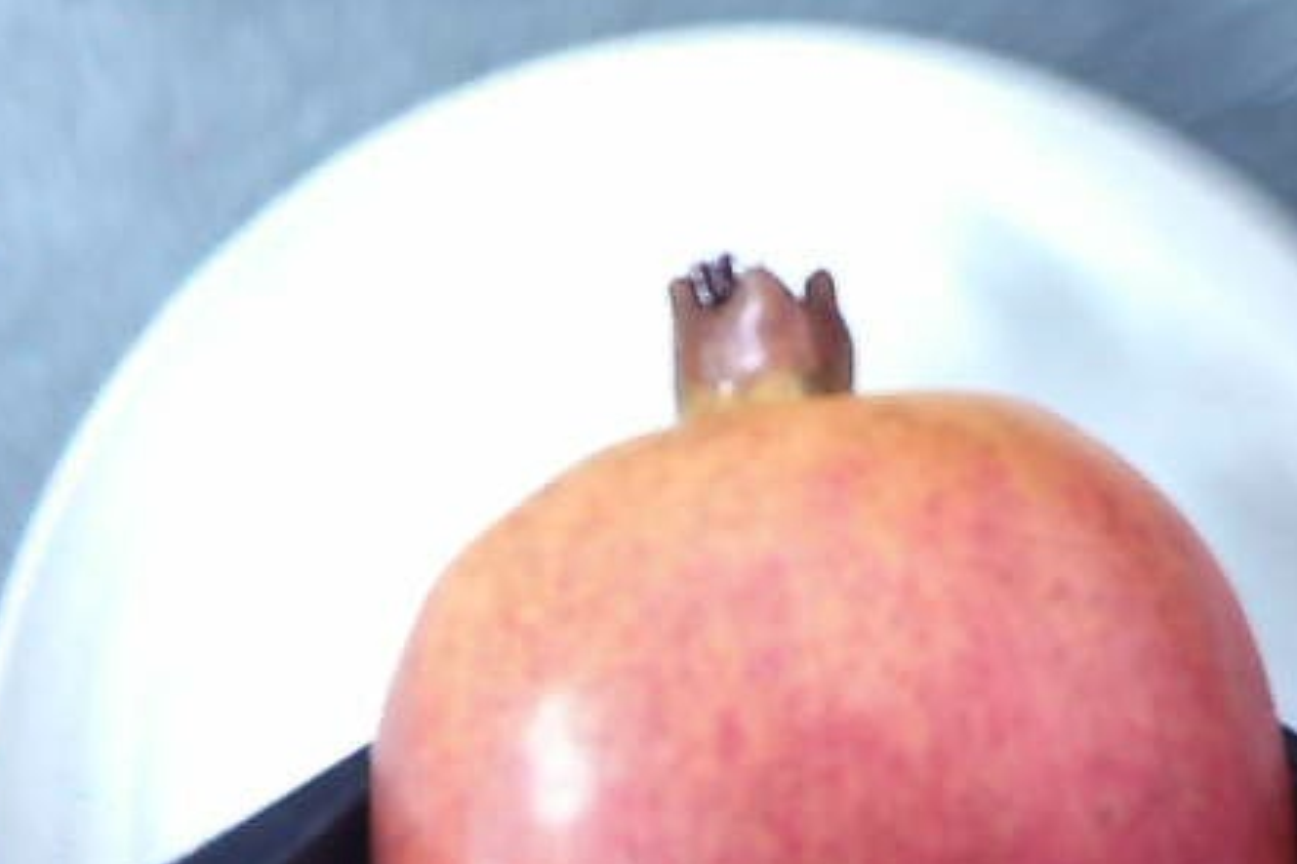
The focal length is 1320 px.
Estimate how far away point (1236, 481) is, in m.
0.17
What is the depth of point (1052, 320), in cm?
17.8
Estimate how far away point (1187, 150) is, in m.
0.18
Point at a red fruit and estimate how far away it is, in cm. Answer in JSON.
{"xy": [832, 795], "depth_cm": 8.0}
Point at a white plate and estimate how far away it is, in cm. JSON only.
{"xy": [434, 326], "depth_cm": 19.1}
